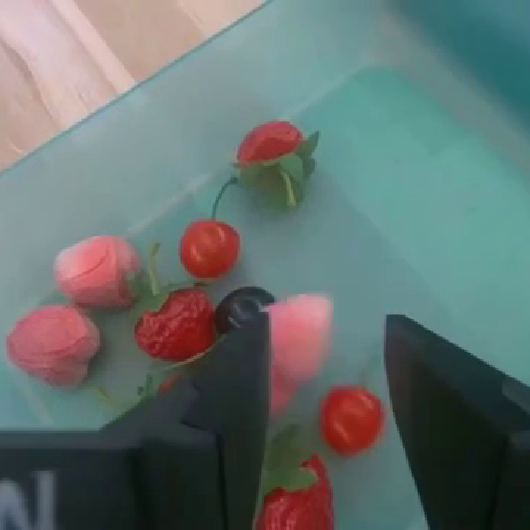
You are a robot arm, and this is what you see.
What's the approach-axis offset to the tupperware at (523, 193) from the fingertips, in cm? Answer in JSON.
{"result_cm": 13.7}
Relative to the claw's center line in the wrist camera, how far up or down is the tupperware at (523, 193), in cm? Answer in JSON. Count up as positive.
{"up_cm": 0.5}
